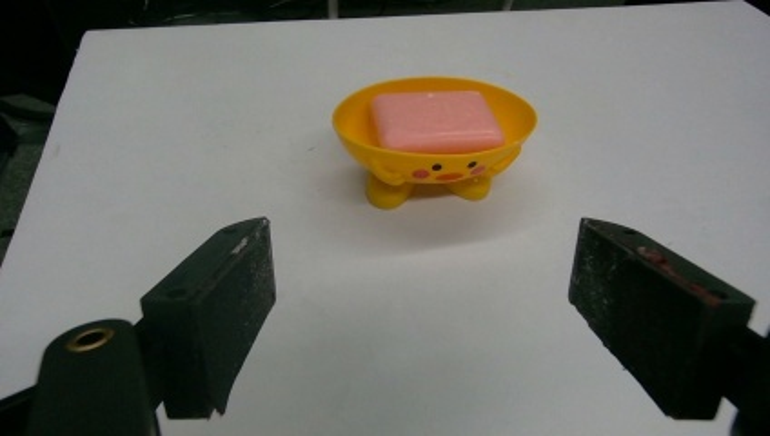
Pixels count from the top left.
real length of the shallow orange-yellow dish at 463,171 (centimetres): 11.6
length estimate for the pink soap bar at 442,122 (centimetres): 7.3
